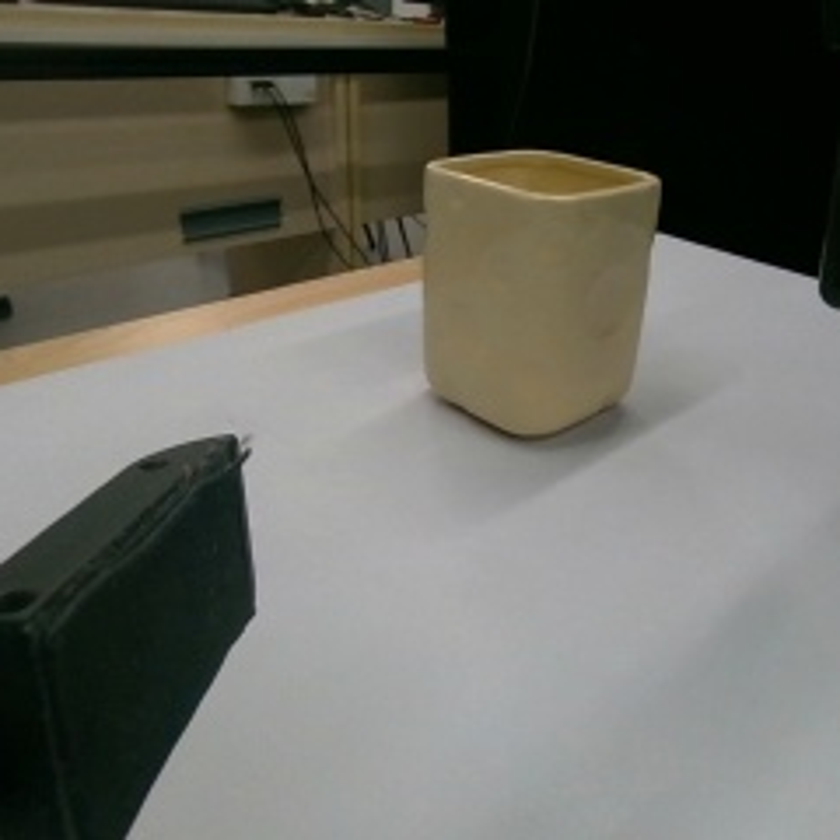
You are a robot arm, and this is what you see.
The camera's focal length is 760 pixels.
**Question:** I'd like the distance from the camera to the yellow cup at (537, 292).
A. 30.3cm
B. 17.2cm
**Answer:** A. 30.3cm

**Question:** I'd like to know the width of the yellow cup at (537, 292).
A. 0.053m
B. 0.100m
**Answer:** B. 0.100m

